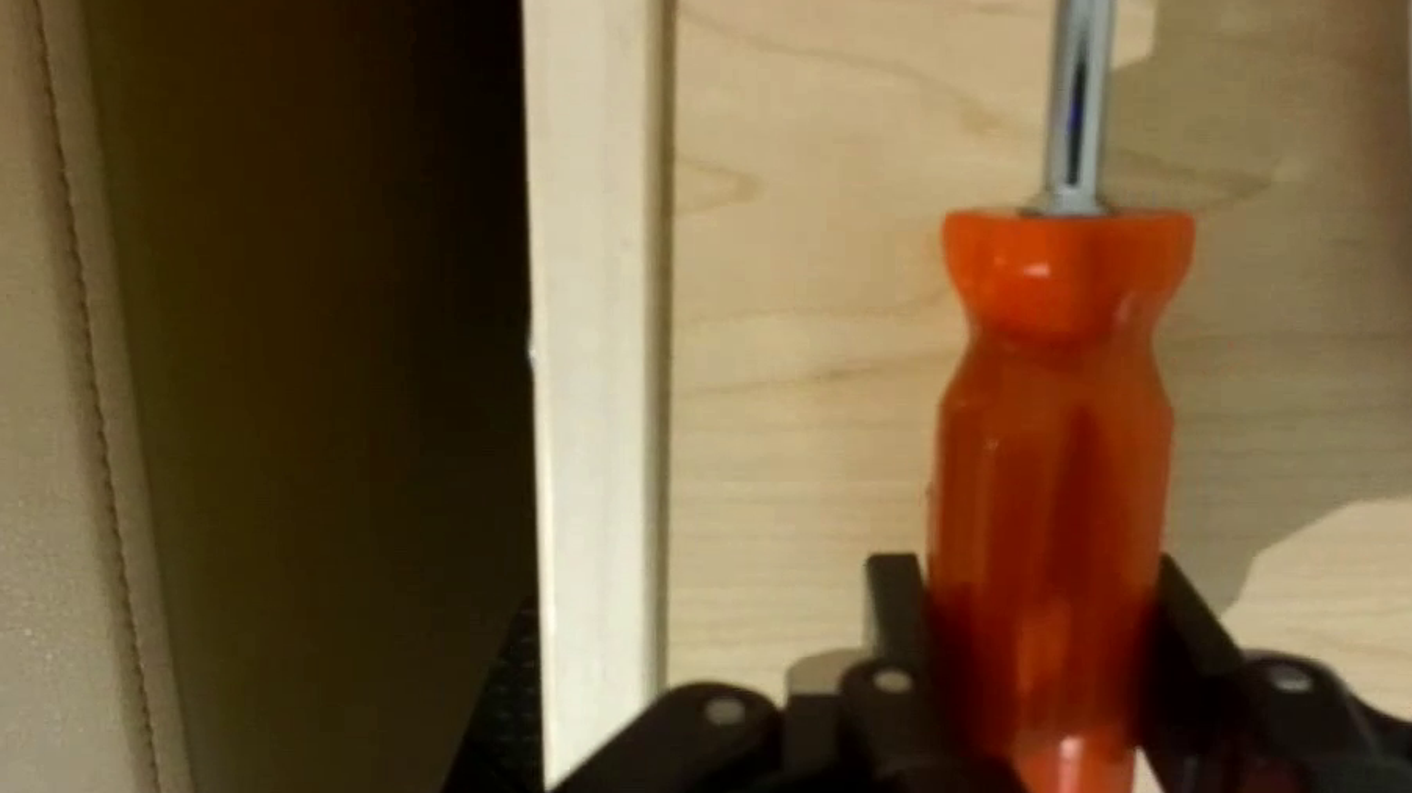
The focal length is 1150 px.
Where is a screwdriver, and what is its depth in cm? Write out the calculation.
Location: (1055, 418)
Opposite edges: (950, 383), (1169, 406)
Span in pixels = √((1169 - 950)² + (406 - 383)²) = 220 px
True span ≈ 2.7 cm
Depth = focal length × true span / span in pixels = 1150 × 2.7 / 220 = 14.1 cm
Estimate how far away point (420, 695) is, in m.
0.419
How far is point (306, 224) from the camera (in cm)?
28.2
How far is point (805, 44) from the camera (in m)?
0.153
